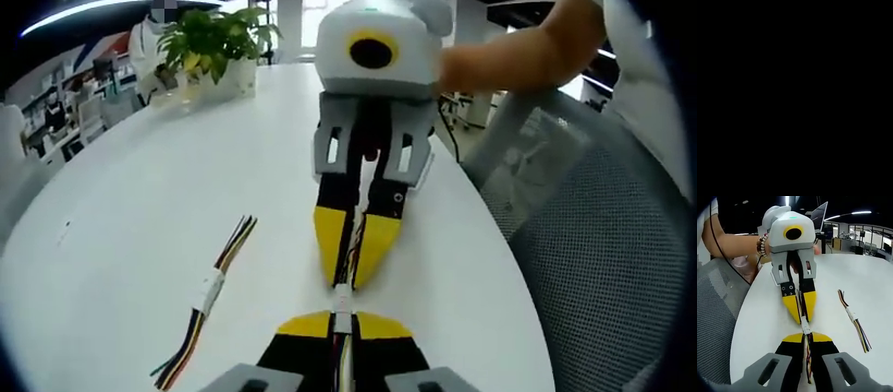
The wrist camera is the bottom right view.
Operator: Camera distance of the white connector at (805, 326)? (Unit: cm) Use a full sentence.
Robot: The camera is separated from the white connector at (805, 326) by 12.9 cm.
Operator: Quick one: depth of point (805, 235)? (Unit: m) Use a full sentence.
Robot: Point (805, 235) has a depth from the camera of 0.110 m.
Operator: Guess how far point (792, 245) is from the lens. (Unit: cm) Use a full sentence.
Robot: Point (792, 245) appears at a camera distance of 12.8 cm.
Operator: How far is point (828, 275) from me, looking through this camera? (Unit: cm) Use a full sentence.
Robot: Measured from the camera, point (828, 275) is 27.2 cm away.
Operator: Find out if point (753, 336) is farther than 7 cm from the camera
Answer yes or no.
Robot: Yes
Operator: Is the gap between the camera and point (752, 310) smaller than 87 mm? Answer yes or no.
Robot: No
